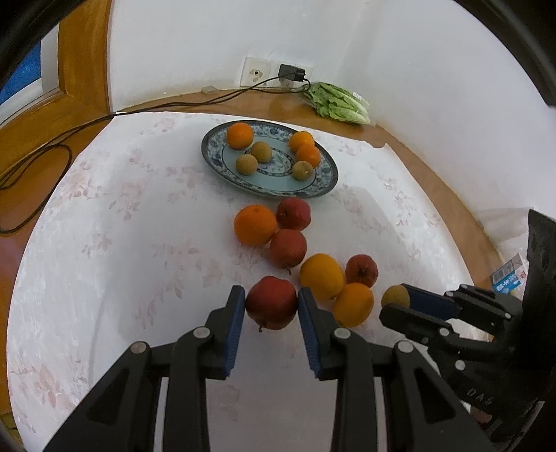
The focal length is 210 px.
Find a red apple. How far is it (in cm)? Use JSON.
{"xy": [272, 308], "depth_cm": 11.0}
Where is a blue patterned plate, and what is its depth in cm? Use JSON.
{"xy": [327, 181], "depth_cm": 25.2}
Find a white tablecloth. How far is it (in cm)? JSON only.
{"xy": [122, 226], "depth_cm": 16.0}
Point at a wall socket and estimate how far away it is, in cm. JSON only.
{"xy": [257, 73], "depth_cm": 44.9}
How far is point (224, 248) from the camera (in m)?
0.177
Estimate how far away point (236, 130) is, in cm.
23.7
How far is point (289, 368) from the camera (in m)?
0.132
